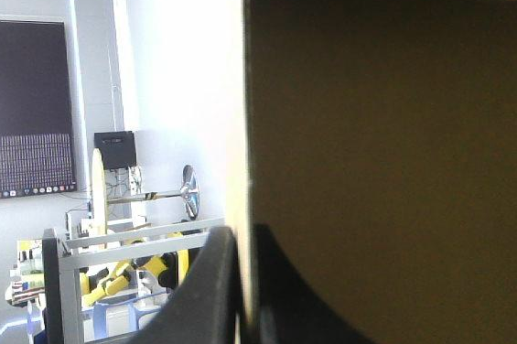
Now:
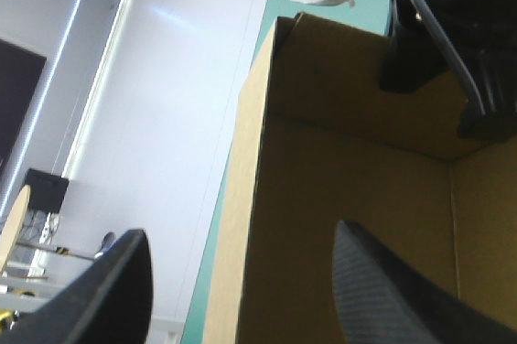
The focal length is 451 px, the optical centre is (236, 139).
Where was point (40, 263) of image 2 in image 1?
[139, 213]
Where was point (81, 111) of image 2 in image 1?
[117, 63]
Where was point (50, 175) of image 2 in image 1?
[115, 132]
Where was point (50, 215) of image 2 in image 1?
[130, 169]
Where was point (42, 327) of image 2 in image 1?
on the gripper
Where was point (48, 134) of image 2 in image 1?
[96, 96]
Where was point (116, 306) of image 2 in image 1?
on the gripper
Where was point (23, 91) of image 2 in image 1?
[57, 64]
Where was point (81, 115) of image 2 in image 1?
[119, 67]
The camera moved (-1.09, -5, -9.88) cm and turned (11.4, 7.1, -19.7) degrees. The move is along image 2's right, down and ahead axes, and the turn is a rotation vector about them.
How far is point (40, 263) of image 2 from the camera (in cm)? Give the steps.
In image 1: (139, 213)
Lens distortion: small
With the camera's turn undone = (139, 213) rotated by (-11.4, -7.1, 19.7) degrees = (36, 261)
Shift in x = 36 - 40 = -4 px, too small to triangulate
Depth by eye ≈ 417.2 cm
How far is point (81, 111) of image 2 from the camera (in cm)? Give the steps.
In image 1: (117, 63)
Lens distortion: small
With the camera's turn undone = (117, 63) rotated by (-11.4, -7.1, 19.7) degrees = (78, 105)
Shift in y = 105 - 111 = -6 px, too small to triangulate
Depth by eye ≈ 466.8 cm
